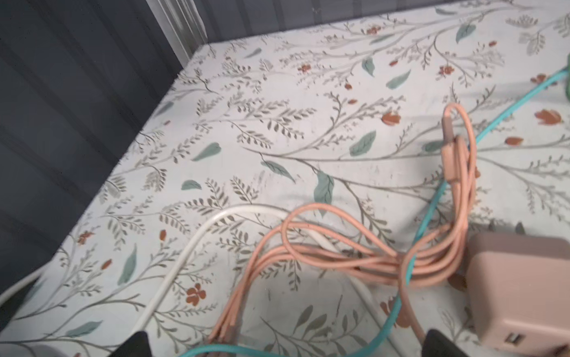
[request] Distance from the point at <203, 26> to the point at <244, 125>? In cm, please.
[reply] 26.3 cm
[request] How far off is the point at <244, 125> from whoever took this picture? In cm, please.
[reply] 28.7 cm
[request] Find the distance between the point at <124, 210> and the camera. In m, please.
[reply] 0.257 m
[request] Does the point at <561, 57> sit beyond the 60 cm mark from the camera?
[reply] Nope
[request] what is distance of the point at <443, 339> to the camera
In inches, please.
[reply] 3.3 in
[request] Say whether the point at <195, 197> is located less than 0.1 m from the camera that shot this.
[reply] Nope
